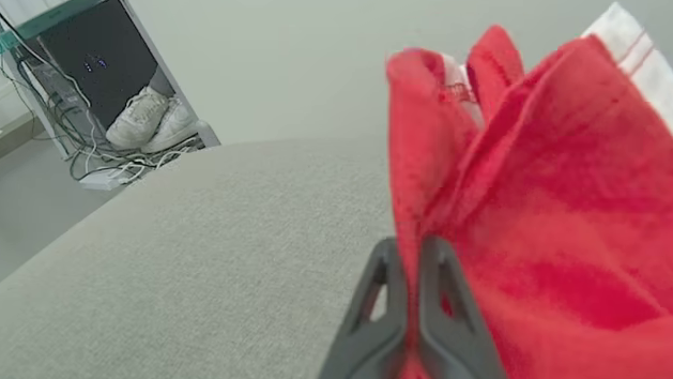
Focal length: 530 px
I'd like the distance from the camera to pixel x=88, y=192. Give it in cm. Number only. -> 218
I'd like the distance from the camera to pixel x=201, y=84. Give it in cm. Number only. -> 111
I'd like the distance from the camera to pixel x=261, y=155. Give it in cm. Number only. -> 57
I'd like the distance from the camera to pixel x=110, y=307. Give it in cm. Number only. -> 40
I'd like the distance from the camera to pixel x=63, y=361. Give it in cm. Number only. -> 36
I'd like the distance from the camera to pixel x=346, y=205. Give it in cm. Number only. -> 39
